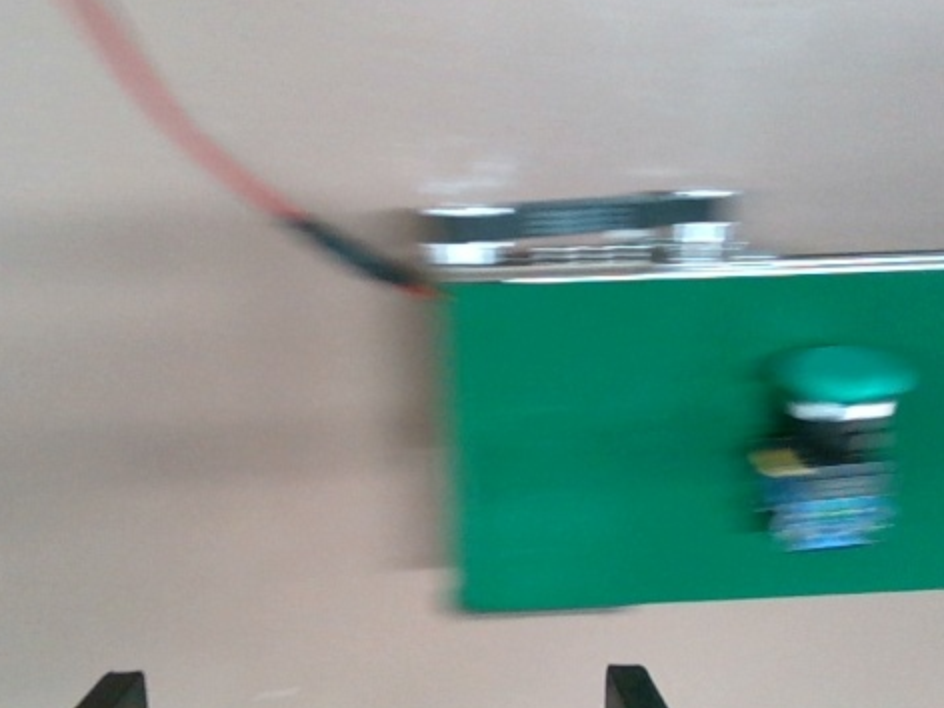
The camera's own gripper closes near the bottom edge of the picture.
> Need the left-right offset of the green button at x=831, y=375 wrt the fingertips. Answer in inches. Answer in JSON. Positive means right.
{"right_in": 6.5}
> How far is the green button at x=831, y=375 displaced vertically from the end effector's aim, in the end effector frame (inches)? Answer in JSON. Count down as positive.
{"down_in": -2.2}
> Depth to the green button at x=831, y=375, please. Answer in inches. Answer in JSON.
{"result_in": 11.8}
